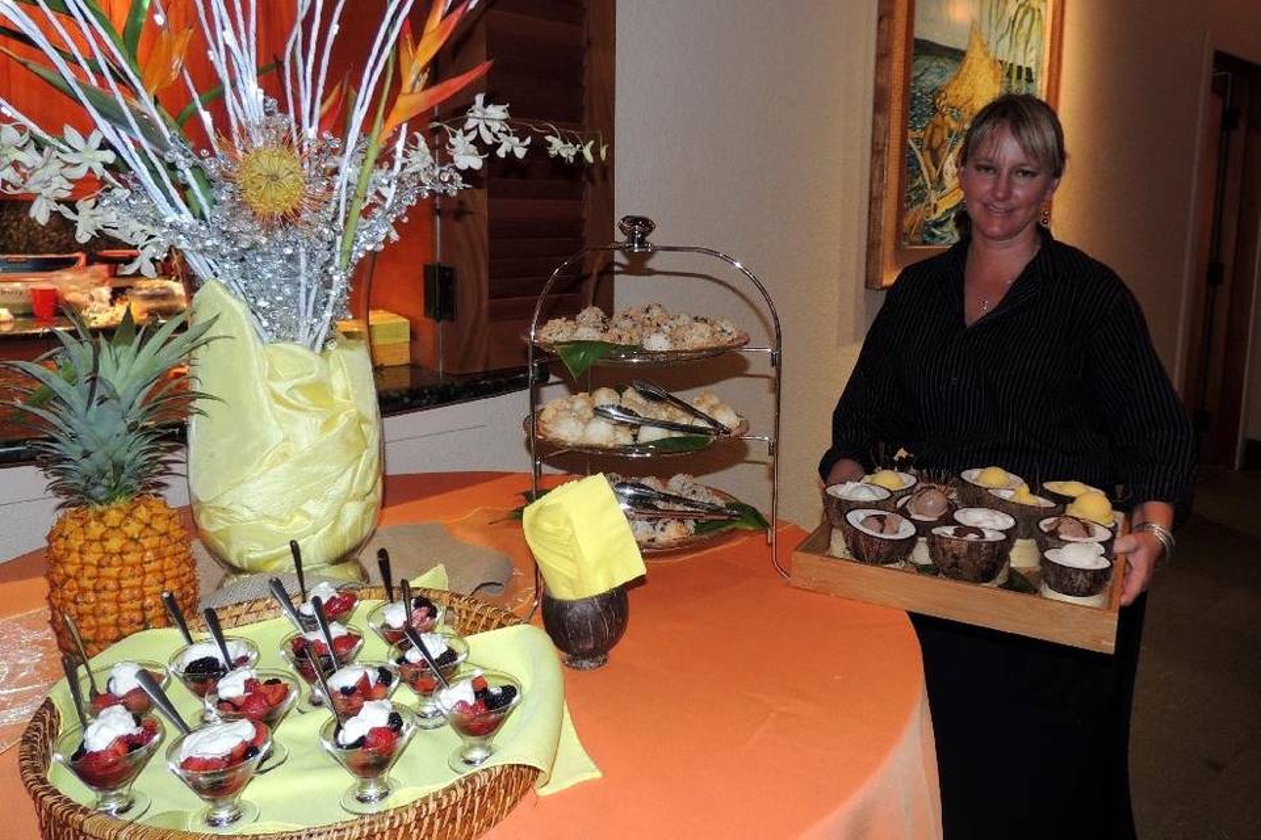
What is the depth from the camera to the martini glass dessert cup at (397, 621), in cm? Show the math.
Opposite edges: (367, 619), (441, 619)
Real span across the view ≈ 8.4 cm
Apparent span = 441 − 367 = 74 px
Focal length ≈ 1010 px
Depth = focal length × real span ÷ apparent span = 1010 × 8.4 ÷ 74 = 114.6 cm
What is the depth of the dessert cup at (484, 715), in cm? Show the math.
Opposite edges: (474, 669), (473, 770)
Real span across the view ≈ 9.5 cm
Apparent span = √((474 − 473)² + (770 − 669)²) = 101 px
Depth = focal length × real span ÷ apparent span = 1010 × 9.5 ÷ 101 = 95.0 cm
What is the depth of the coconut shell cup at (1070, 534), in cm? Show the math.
Opposite edges: (1036, 533), (1115, 534)
Real span across the view ≈ 11.6 cm
Apparent span = √((1115 − 1036)² + (534 − 533)²) = 79 px
Depth = focal length × real span ÷ apparent span = 1010 × 11.6 ÷ 79 = 148.3 cm
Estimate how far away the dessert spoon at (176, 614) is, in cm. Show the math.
Opposite edges: (164, 591), (191, 645)
Real span across the view ≈ 6.6 cm
Apparent span = √((191 − 164)² + (645 − 591)²) = 60 px
Depth = focal length × real span ÷ apparent span = 1010 × 6.6 ÷ 60 = 111.1 cm
